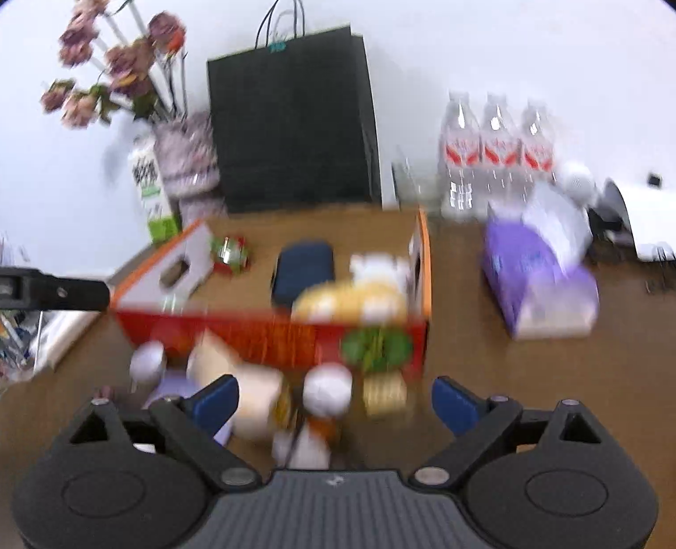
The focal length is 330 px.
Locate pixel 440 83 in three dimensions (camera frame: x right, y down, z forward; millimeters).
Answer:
(161, -308, 447)

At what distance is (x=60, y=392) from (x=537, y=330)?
1.737 ft

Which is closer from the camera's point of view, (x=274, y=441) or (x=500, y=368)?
(x=274, y=441)

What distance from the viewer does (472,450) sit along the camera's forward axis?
6.2cm

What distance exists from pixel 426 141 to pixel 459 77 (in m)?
0.126

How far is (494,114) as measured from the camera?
1.429ft

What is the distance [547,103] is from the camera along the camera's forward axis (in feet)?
1.337

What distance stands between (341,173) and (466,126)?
0.213 meters

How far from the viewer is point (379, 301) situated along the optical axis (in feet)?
0.869

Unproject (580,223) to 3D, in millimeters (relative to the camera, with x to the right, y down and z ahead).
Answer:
(220, -51, 239)

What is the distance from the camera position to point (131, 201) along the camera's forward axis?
71.4 cm

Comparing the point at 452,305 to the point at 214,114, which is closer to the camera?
the point at 452,305

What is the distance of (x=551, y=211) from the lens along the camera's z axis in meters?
0.295

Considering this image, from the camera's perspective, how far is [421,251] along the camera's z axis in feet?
1.070

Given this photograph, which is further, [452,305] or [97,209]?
[97,209]

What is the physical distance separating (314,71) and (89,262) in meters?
0.978

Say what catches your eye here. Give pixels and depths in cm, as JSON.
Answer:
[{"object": "yellow-white plush", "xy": [354, 299], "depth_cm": 27.3}, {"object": "tan box", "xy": [247, 394], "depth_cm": 21.5}, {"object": "milk carton", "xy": [152, 190], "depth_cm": 56.6}, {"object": "purple tissue pack", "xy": [540, 279], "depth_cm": 25.0}, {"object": "dark blue case", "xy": [303, 270], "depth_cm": 37.1}, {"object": "yellow packet", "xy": [385, 394], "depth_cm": 23.6}]

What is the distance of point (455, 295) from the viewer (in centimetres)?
35.1
